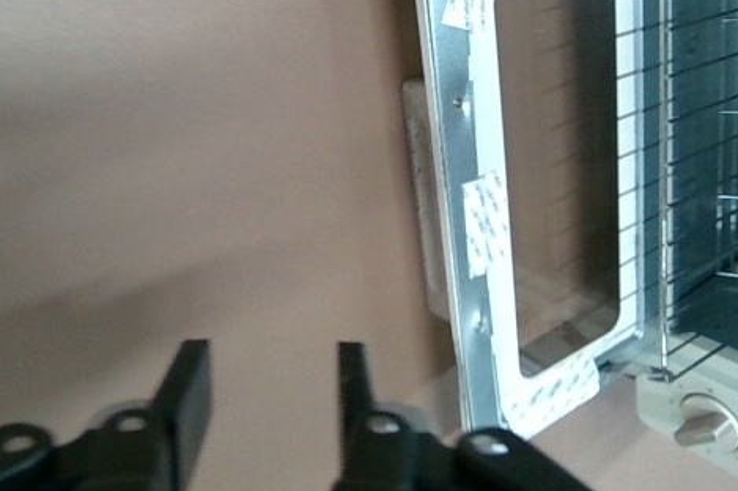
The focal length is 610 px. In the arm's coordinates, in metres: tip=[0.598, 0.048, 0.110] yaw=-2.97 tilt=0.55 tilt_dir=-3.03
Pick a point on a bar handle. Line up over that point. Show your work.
Bar handle: pixel (422, 188)
Where the gripper would land: (155, 248)
Offset right in the picture ≈ 0.143 m
Offset up in the picture ≈ 0.009 m
Picture right, in the arm's axes = (cos(yaw), sin(yaw)) = (cos(-2.97), sin(-2.97)) = (-0.985, -0.171)
Picture up, in the arm's axes = (-sin(yaw), cos(yaw)) = (0.171, -0.985)
Move = offset right * picture right + offset up * picture up = 0.143 * (-0.985, -0.171) + 0.009 * (0.171, -0.985) = (-0.139, -0.033) m
Target = tip + move = (0.598, 0.048) + (-0.139, -0.033) = (0.459, 0.015) m
Distance to move = sqrt((-0.139)^2 + (-0.033)^2) = 0.143 m
Lined up before moving (within 0.02 m)? 0.143 >= 0.02, so no
